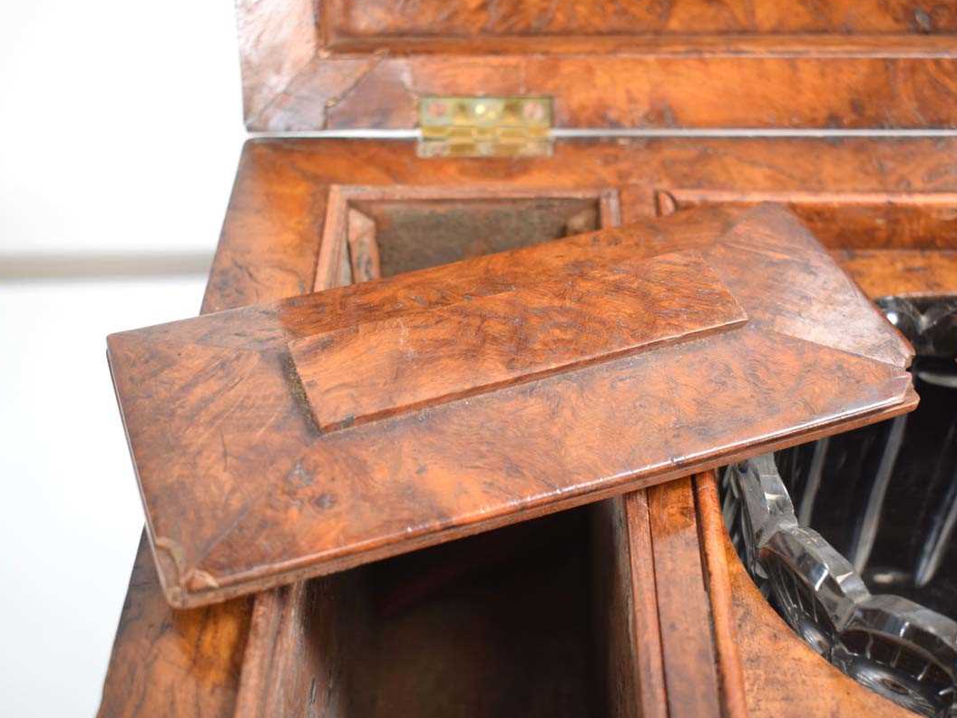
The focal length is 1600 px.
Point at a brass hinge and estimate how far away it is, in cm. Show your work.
Pixel: (485, 126)
Endpoints: (421, 127), (551, 126)
Apparent size = √((551 - 421)² + (127 - 126)²) = 130 px
True size ≈ 3.1 cm
Distance from the camera = focal length × true size / apparent size = 1600 × 3.1 / 130 = 38.2 cm
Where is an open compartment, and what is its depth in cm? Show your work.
Pixel: (445, 225)
Endpoints: (324, 240), (616, 205)
Apparent size = √((616 - 324)² + (240 - 205)²) = 294 px
True size ≈ 6.9 cm
Distance from the camera = focal length × true size / apparent size = 1600 × 6.9 / 294 = 37.6 cm
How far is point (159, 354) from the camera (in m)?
0.31
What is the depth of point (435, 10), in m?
0.38
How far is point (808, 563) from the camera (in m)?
0.30
